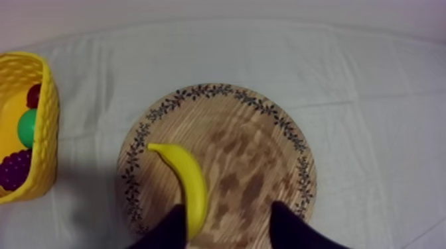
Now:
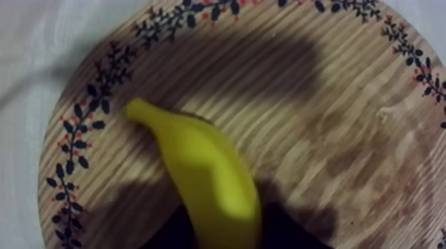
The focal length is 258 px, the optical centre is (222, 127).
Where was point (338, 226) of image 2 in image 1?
[237, 172]
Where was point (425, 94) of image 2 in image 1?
[261, 113]
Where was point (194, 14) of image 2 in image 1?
[166, 109]
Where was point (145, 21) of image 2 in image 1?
[150, 114]
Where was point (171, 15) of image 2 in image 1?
[158, 110]
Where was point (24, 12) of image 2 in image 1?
[87, 113]
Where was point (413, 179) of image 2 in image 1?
[267, 148]
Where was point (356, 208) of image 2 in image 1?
[242, 163]
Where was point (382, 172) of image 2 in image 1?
[249, 148]
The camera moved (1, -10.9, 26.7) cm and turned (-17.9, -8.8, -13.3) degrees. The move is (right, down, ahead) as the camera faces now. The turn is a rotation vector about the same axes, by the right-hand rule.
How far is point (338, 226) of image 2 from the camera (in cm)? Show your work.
Match in image 1: (237, 172)
Lens distortion: too large to triangulate
Estimated depth ≈ 14.5 cm
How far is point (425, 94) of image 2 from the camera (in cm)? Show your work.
Match in image 1: (261, 113)
Lens distortion: too large to triangulate
Estimated depth ≈ 13.9 cm
